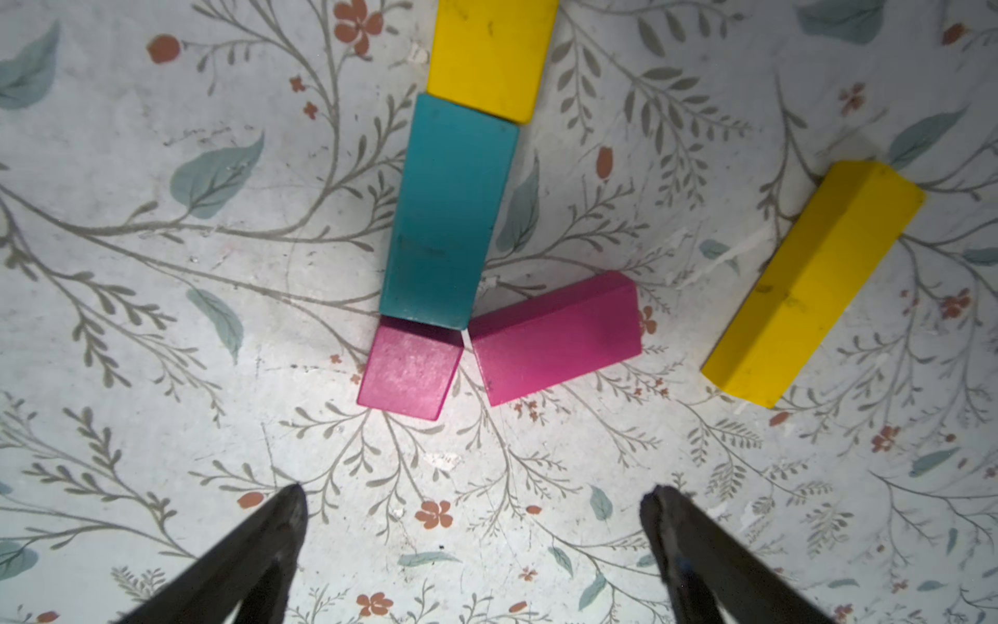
To fit around the short magenta block at (410, 372), the fingers should spread 29 mm.
Relative to the camera, the longer magenta block at (555, 337) sits at a depth of 123 mm.
Along the camera's viewing axis, the teal block at (448, 215) is 101 mm out.
Out of the yellow block at (491, 53) and the short magenta block at (410, 372), the one further from the camera is the short magenta block.
